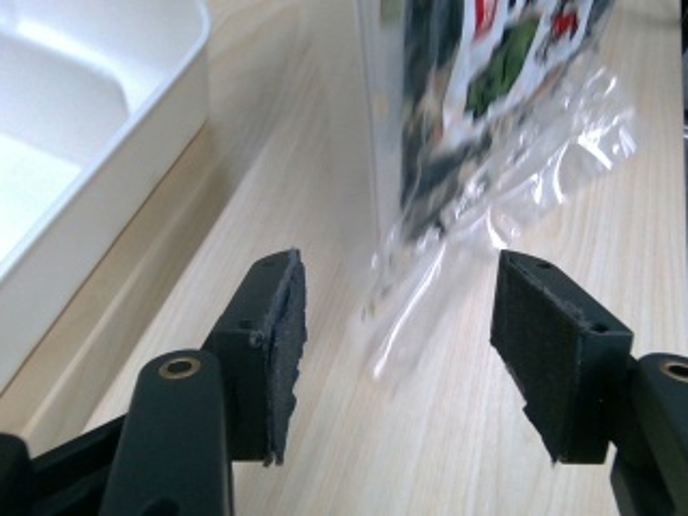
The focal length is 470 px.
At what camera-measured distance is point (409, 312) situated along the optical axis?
19.2 cm

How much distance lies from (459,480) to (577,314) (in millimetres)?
116

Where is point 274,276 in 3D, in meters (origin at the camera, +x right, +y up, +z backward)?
(-0.014, -0.004, -0.092)

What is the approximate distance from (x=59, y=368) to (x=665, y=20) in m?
0.410

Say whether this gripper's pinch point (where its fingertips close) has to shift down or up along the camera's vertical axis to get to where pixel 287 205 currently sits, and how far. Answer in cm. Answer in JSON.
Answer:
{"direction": "up", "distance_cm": 3.1}

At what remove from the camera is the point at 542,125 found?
24.6 centimetres

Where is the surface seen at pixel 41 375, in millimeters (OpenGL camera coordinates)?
(-105, -41, -164)

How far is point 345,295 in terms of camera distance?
19.2cm

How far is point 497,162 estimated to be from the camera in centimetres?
22.7

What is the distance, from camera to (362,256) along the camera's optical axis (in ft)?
0.659

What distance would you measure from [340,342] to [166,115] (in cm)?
10.8

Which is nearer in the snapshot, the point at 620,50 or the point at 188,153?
the point at 188,153

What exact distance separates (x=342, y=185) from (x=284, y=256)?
0.400 feet

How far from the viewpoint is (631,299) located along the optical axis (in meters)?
0.208

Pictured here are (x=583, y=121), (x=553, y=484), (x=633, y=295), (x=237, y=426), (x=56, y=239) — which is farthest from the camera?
(x=583, y=121)

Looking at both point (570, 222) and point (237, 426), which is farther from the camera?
point (570, 222)

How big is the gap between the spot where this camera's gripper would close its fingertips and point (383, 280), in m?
0.084

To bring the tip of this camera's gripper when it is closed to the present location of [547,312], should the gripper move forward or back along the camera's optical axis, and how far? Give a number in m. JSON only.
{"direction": "back", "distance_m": 0.034}

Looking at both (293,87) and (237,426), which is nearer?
(237,426)

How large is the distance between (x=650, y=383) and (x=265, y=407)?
5.6 cm

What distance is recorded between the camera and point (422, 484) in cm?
16.3

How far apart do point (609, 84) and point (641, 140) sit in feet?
0.140

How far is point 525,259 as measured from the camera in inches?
3.69

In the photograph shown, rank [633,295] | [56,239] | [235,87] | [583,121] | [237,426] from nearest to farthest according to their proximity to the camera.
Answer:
[237,426] < [56,239] < [633,295] < [235,87] < [583,121]

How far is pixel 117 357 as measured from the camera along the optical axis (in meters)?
0.170

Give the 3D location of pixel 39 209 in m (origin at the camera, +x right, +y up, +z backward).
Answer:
(-0.123, 0.020, -0.191)

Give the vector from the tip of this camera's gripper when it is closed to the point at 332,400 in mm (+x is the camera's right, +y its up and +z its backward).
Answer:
(-18, -45, -59)
